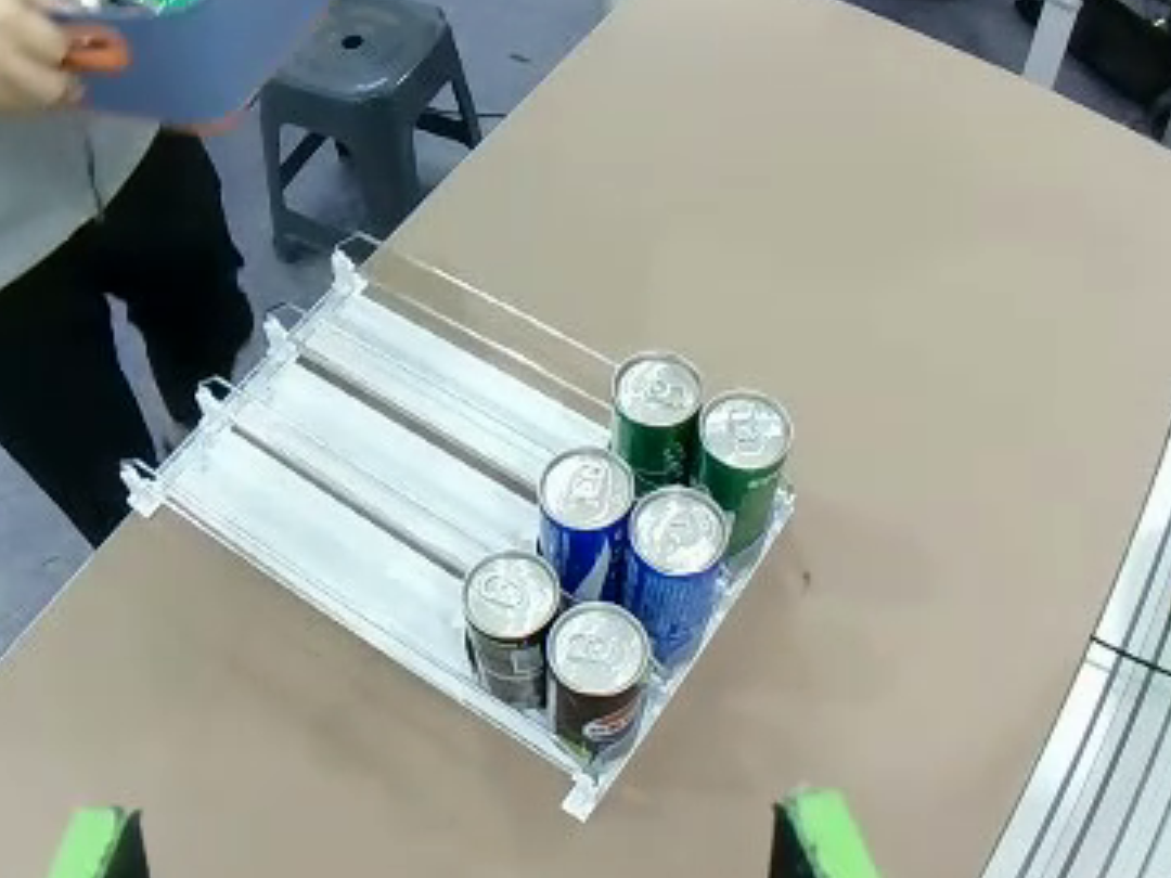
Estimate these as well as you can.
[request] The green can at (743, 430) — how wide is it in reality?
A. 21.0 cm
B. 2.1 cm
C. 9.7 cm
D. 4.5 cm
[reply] D. 4.5 cm
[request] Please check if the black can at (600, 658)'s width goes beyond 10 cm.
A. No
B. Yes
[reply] A. No
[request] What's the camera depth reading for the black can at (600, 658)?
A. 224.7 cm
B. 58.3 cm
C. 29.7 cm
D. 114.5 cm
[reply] B. 58.3 cm
